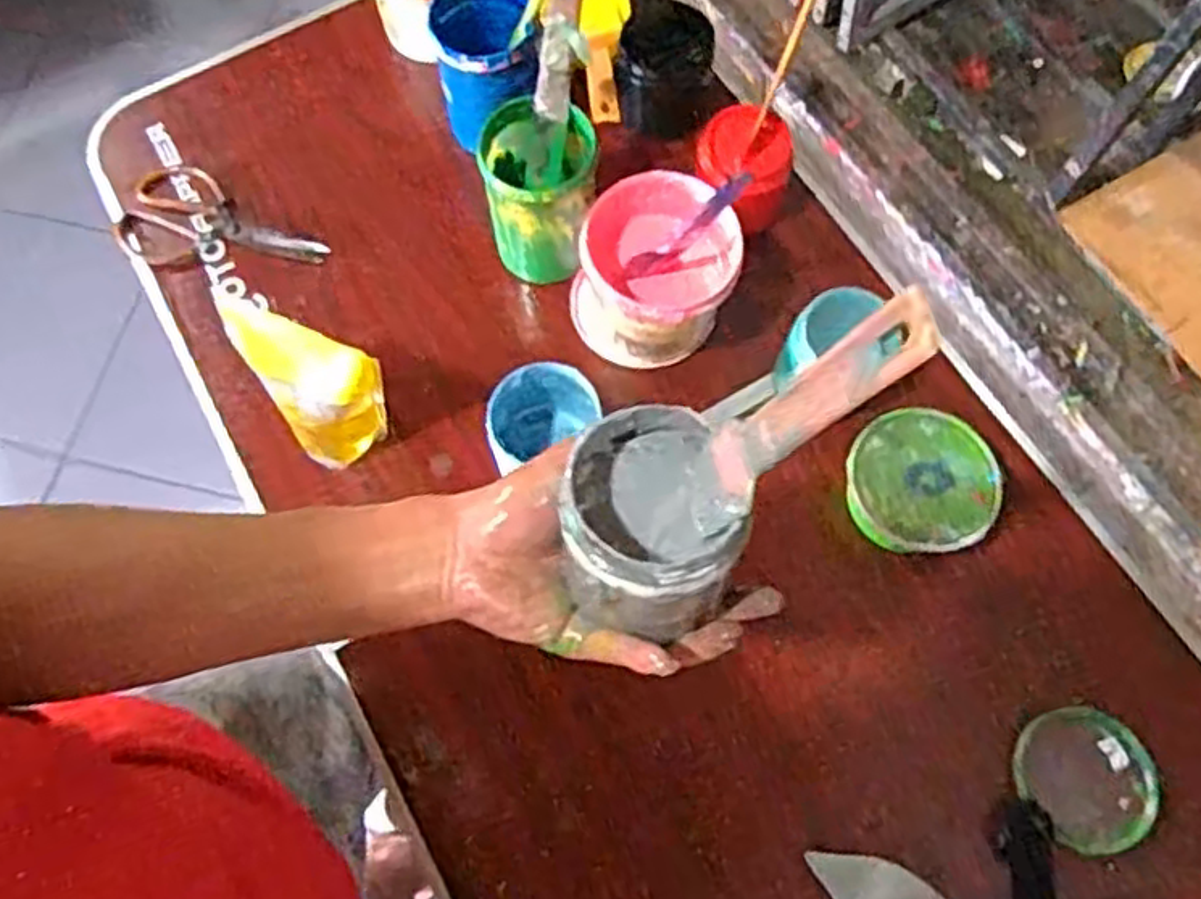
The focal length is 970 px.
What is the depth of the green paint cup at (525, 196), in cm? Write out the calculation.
Opposite edges: (530, 99), (530, 285)
True span ≈ 16.4 cm
Span in the image = 285 − 99 = 186 px
Depth = focal length × true span / span in the image = 970 × 16.4 / 186 = 85.5 cm
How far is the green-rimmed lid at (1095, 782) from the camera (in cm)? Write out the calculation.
Opposite edges: (1086, 706), (1086, 858)
True span ≈ 11.3 cm
Span in the image = 858 − 706 = 152 px
Depth = focal length × true span / span in the image = 970 × 11.3 / 152 = 72.1 cm
